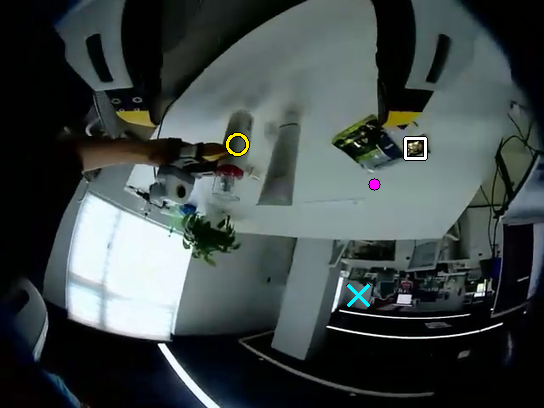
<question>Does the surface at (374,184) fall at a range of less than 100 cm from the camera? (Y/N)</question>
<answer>Y.</answer>
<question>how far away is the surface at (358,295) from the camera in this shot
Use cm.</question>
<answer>Depth: 514.8 cm.</answer>
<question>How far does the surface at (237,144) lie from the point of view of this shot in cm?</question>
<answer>27.9 cm from the camera.</answer>
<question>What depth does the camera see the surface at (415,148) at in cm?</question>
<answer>It's about 27.5 cm away.</answer>
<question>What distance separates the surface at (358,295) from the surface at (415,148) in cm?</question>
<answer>roughly 653.4 cm</answer>
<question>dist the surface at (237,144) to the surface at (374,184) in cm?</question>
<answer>Somewhere around 40.2 cm.</answer>
